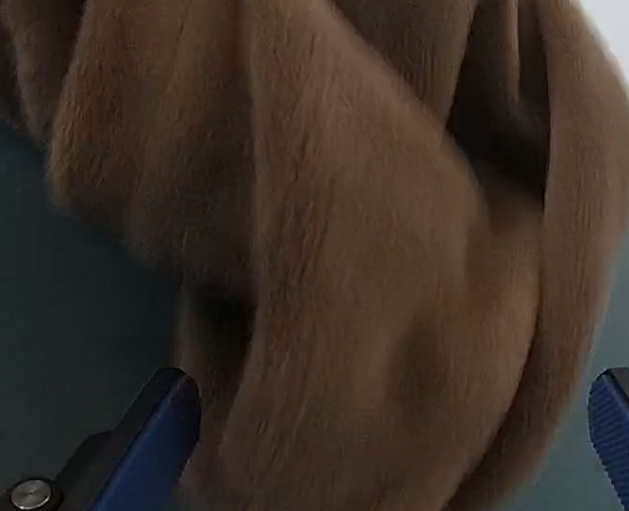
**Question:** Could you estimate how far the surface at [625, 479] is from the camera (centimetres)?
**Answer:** approximately 9.3 centimeters

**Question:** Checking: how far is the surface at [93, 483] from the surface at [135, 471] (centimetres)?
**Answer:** approximately 1.0 centimeters

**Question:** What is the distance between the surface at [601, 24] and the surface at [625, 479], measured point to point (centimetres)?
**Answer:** approximately 72.2 centimeters

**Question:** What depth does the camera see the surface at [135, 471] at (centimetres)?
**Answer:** approximately 8.7 centimeters

